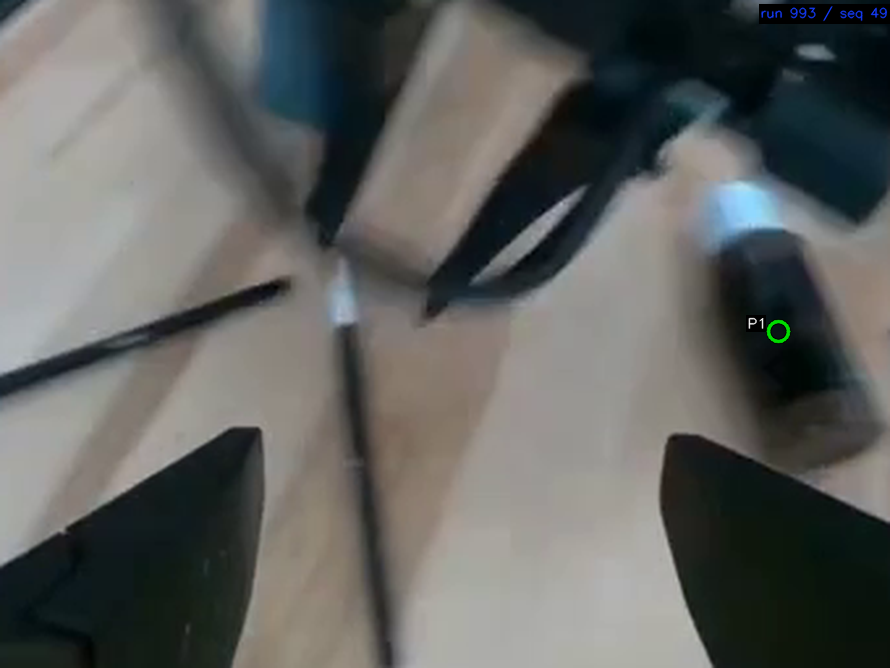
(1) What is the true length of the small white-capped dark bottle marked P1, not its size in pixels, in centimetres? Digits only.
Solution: 10.2
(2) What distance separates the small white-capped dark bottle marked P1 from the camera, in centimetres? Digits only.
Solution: 27.0
